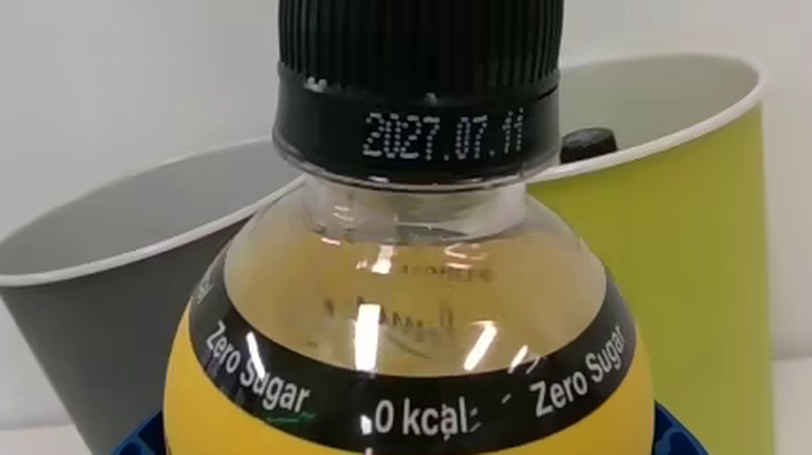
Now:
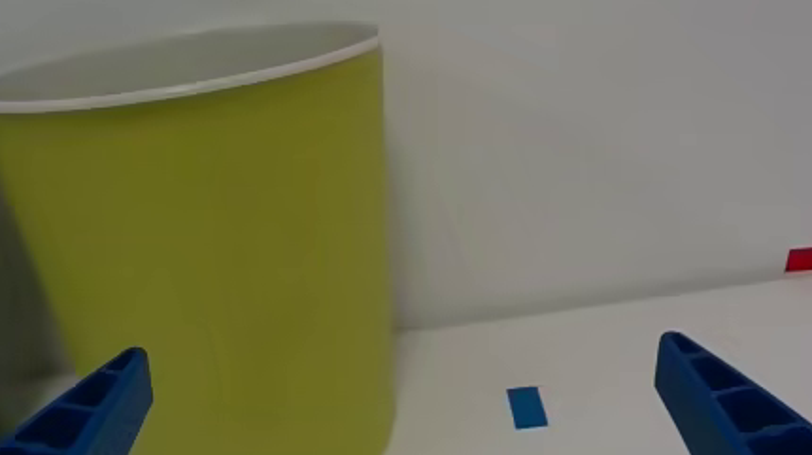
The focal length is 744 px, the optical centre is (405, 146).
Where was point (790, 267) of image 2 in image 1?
out of view
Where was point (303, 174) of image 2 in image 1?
[706, 230]
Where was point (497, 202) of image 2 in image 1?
out of view
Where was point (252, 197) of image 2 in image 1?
[659, 256]
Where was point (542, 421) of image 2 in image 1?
out of view
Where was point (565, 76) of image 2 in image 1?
out of view
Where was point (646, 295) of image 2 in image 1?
out of view
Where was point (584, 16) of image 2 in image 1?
out of view
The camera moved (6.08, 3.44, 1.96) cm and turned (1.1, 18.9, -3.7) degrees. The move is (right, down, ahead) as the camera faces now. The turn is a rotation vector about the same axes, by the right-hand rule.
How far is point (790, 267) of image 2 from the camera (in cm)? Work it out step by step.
Same point in image 1: out of view, so can't triangulate
Estimated depth ≈ 55.1 cm
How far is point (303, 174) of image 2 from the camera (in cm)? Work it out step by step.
Same point in image 1: (706, 230)
Lens distortion: small
Corrected for the turn = (706, 230) rotated by (-1.1, -18.9, 3.7) degrees = (440, 248)
Parallax in x = 440 - 303 = 137 px
Pixels from centre = 440 - 405 = 35 px
Depth = (focal length · move right - pixels from centre · move ahead) / parallax = (744 · 6.08 - 35 · 1.96) / 137 = (4523.52 - 68.6) / 137 = 4454.92 / 137 = 32.5 cm
